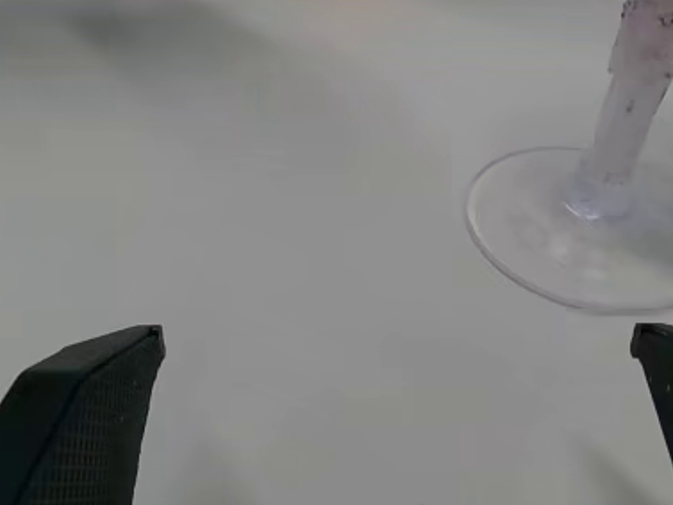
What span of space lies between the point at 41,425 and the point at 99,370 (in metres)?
0.01

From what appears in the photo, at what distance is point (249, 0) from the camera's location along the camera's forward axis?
0.993ft

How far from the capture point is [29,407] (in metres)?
0.07

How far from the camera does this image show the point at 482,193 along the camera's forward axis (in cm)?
20.9

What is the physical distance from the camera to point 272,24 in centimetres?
28.7

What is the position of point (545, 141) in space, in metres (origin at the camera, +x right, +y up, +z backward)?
(0.068, 0.036, -0.229)

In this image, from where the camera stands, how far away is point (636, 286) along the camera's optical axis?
0.18m

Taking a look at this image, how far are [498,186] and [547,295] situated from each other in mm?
45

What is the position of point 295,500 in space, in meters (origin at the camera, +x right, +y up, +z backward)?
(-0.008, -0.046, -0.127)

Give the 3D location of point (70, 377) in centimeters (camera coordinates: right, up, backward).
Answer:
(-2.8, -1.3, -7.4)

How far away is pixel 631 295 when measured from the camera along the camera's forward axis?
0.18 m

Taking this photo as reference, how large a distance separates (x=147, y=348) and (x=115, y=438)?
1.7cm

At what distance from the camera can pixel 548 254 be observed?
19.0cm

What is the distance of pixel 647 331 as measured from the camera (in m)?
0.10

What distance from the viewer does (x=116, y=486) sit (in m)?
0.08
